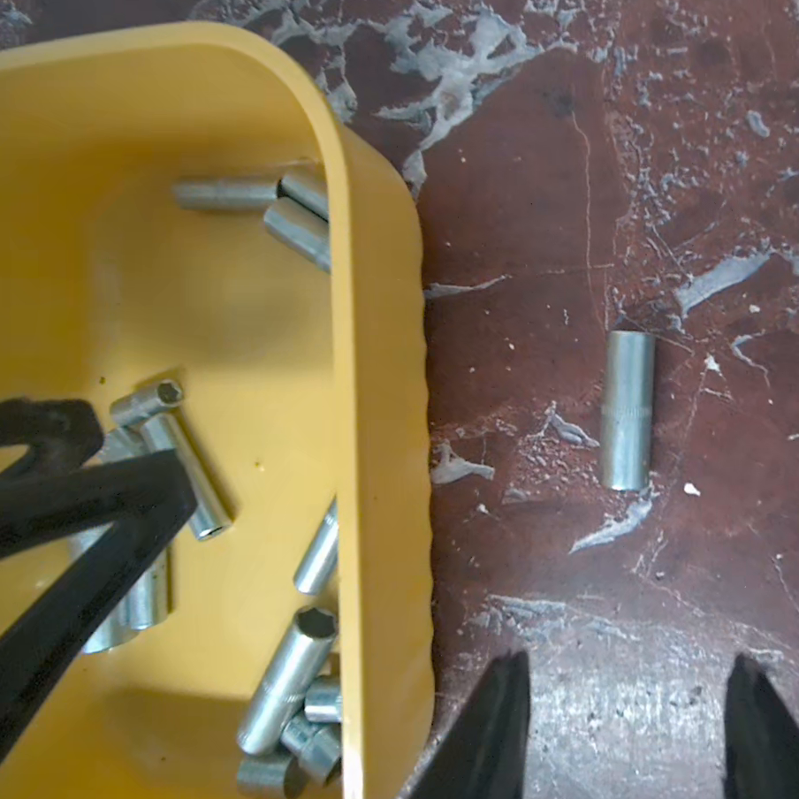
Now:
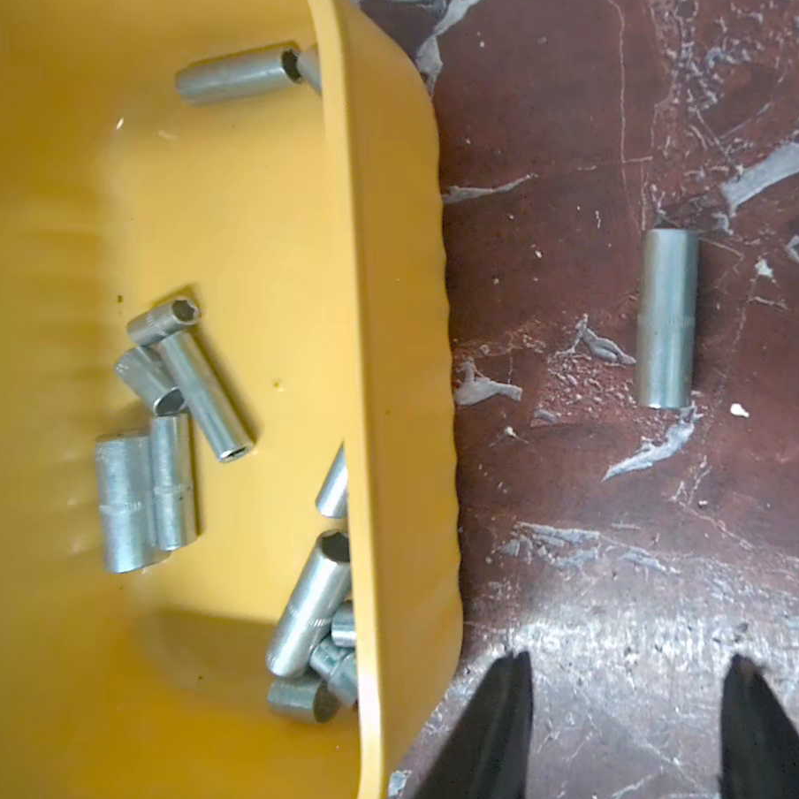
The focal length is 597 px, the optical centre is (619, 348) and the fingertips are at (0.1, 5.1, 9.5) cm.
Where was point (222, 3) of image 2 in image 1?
[224, 126]
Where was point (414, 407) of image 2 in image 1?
[397, 491]
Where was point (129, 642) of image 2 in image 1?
[90, 723]
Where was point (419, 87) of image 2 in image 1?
[406, 197]
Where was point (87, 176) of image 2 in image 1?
[78, 267]
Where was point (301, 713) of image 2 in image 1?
[271, 791]
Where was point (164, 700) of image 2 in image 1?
[123, 781]
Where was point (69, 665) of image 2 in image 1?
[29, 750]
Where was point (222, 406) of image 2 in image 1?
[202, 485]
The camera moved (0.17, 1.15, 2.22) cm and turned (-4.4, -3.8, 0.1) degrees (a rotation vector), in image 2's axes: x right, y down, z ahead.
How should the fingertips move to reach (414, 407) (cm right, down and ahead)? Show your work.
Same point in image 1: (397, 491)
Lens distortion: small, but non-square pixels can throw off triangulation
Depth by eye ≈ 16.5 cm
Right of the camera = (x − centre x) × depth / focal length = (414 − 619) × 16.5 / 597 = -5.7 cm
Down from the camera = (y − centre y) × depth / focal length = (407 − 348) × 16.5 / 597 = 1.6 cm
Offset = (right, down, depth) − fingertips = (-5.7, 1.6, 16.5) − (0.1, 5.1, 9.5) = (-5.8, -3.5, 7.0) cm
Between the fingers? no
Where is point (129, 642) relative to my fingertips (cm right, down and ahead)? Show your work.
Same point in image 1: (90, 723)
Lens distortion: small
Without the rotation = (90, 723) rotated by (4.4, 3.8, -0.1) degrees = (177, 645)
Disparity in x = 177 − 129 = 48 px
Pixels from centre = 177 − 619 = -442 px
Depth = (focal length × move right − pixels from centre × move ahead) / disparity = (597 × 0.17 − (-442) × 2.22) / 48 = (101.49 − (-981.24)) / 48 = 1082.73 / 48 = 22.6 cm
Right of the camera ≈ -18.6 cm
Down from the camera ≈ 10.4 cm
Offset = (right, down, depth) − fingertips = (-18.6, 10.4, 22.6) − (0.1, 5.1, 9.5) = (-18.7, 5.3, 13.1) cm
Between the fingers? no
